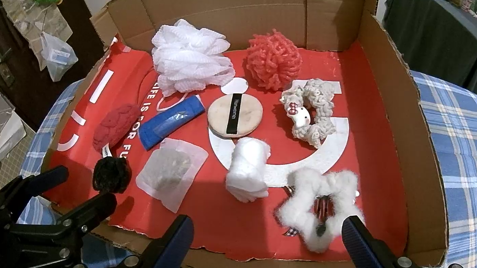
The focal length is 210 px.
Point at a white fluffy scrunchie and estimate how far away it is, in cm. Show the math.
Pixel: (310, 184)
Edge pixels: (288, 227), (356, 175)
Size in pixels = √((356 - 288)² + (227 - 175)²) = 86 px
Real size ≈ 6.2 cm
Distance = focal length · real size / size in pixels = 210 · 6.2 / 86 = 15.1 cm
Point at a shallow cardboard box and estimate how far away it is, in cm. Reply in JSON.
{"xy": [320, 0], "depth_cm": 18.3}
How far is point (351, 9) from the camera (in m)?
0.185
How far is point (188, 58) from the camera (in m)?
0.186
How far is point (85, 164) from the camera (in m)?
0.184
